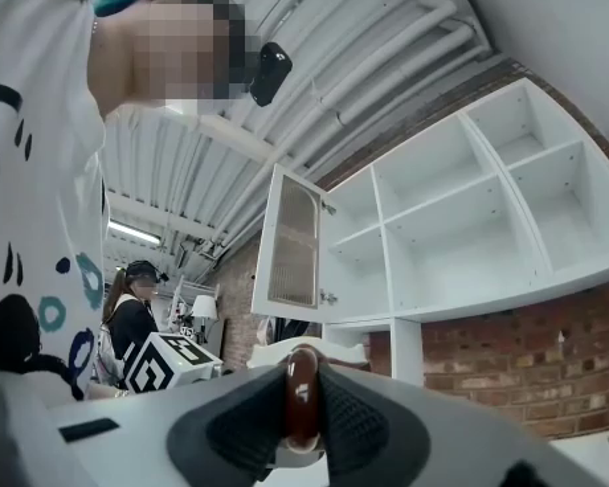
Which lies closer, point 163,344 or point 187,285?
point 163,344

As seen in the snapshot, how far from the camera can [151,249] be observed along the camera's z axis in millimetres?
3815

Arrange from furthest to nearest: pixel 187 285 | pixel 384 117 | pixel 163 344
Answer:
pixel 187 285 → pixel 384 117 → pixel 163 344

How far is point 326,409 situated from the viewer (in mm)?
82

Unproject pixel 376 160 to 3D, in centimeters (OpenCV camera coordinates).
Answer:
(30.9, -36.1, 81.7)

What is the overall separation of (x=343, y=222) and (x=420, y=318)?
23.87 inches

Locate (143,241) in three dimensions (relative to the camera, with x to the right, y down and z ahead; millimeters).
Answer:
(-3405, -123, 3568)

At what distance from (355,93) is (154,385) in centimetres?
157.2

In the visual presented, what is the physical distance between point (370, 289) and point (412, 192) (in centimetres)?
50.7

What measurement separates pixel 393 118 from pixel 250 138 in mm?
1184

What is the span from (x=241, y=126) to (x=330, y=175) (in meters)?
0.953

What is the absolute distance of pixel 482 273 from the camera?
1.814 ft

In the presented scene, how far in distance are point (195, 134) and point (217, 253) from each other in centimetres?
189.7

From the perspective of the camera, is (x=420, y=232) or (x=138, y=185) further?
(x=138, y=185)

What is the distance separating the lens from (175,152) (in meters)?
1.931

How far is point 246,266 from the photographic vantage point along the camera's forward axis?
8.100 ft

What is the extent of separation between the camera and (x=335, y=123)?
1.292 metres

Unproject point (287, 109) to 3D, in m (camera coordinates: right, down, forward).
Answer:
(-0.137, -1.162, 1.578)

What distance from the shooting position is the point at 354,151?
1.510 m

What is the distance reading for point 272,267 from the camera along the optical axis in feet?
2.179

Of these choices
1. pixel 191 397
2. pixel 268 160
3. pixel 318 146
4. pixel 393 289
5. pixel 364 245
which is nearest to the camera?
pixel 191 397

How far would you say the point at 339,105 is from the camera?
48.46 inches
